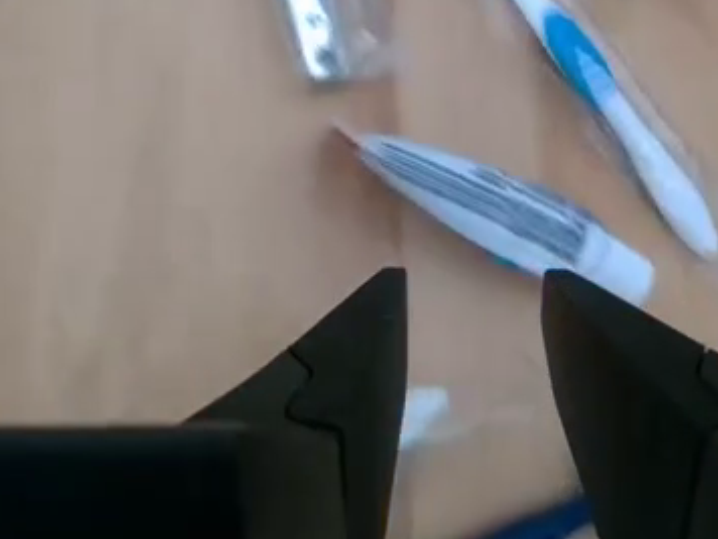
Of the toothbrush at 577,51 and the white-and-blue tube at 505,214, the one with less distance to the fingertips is the white-and-blue tube.
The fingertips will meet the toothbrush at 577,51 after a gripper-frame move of 3.9 cm to the right, 2.6 cm up and 11.1 cm forward.
